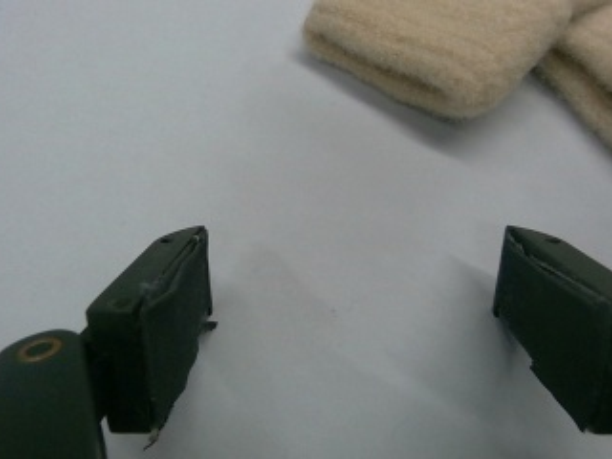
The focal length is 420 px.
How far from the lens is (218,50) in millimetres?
155

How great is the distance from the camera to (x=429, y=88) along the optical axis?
4.92 inches

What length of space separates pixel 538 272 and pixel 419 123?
0.073 m

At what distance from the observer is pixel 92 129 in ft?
0.454

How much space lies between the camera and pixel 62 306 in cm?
10.8

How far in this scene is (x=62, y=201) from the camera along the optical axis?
12.4 cm

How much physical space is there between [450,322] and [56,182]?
121 millimetres

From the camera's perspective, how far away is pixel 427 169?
0.410 feet

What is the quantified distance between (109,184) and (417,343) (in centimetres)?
9.9

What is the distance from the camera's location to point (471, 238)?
11.3 centimetres

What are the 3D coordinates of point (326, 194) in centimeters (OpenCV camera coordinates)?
(0.6, -1.0, 12.2)

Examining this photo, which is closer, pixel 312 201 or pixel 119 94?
pixel 312 201

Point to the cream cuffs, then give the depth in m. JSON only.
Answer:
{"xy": [526, 58], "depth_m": 0.119}

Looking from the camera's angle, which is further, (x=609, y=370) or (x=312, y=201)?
(x=312, y=201)

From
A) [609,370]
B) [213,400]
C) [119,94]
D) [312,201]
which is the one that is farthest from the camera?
[119,94]

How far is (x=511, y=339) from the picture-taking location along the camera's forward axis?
0.326 ft

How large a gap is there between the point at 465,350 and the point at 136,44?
15.5 cm

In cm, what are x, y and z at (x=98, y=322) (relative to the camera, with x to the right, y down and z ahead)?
(-3.1, 1.4, 6.2)
